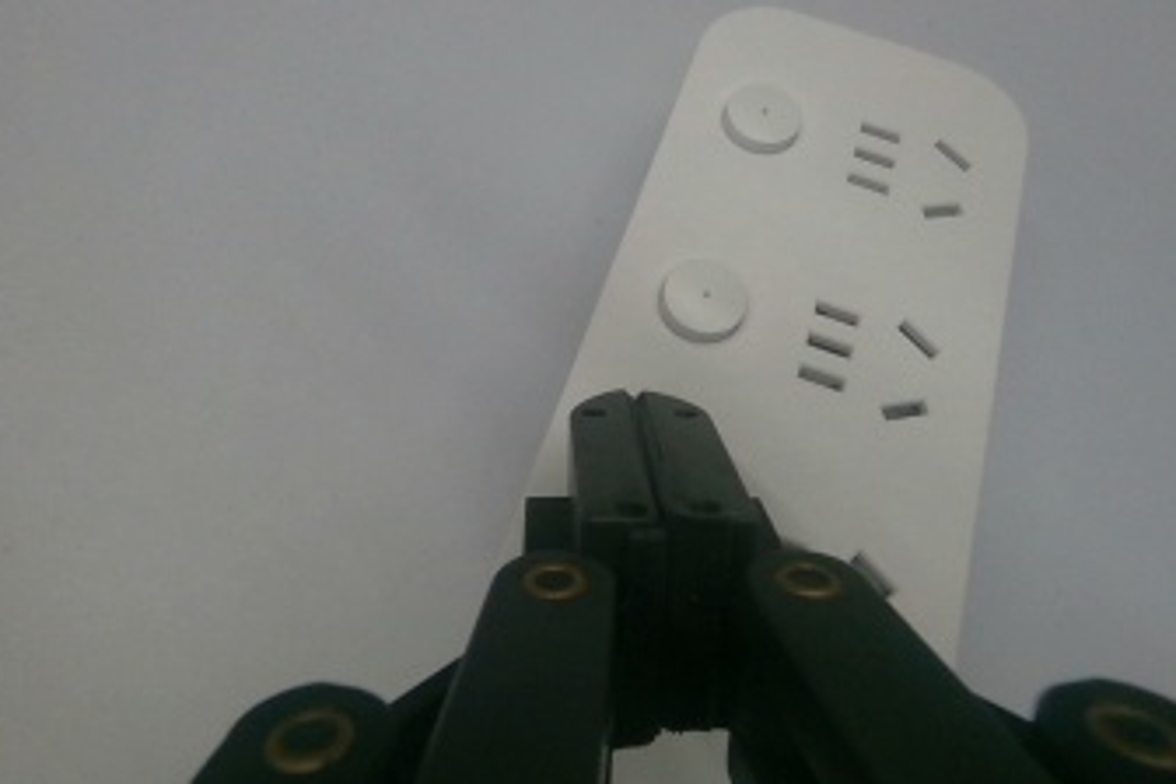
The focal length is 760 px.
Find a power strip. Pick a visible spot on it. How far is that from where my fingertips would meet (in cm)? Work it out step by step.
Where the fingertips would meet: pixel (608, 453), depth ≈ 11.2 cm
Power strip: pixel (803, 295), depth ≈ 12.9 cm
Forward = object depth − fingertip depth = 12.9 − 11.2 = 1.7 cm
Right of the fingertips ≈ 3.4 cm
Down from the fingertips ≈ -2.6 cm
Distance = √(forward² + right² + down²) = √(1.7² + 3.4² + (-2.6)²) = 4.6 cm
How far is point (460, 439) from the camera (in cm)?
15.0
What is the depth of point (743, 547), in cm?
7.4
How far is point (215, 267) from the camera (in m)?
0.16
